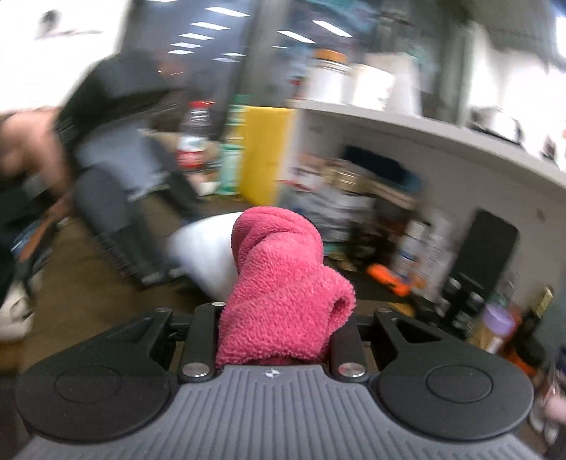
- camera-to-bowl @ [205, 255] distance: 19.4 cm
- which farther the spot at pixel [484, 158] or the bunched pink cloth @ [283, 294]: The spot at pixel [484, 158]
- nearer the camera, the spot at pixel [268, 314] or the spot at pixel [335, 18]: The spot at pixel [268, 314]
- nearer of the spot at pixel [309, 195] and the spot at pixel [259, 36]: The spot at pixel [309, 195]
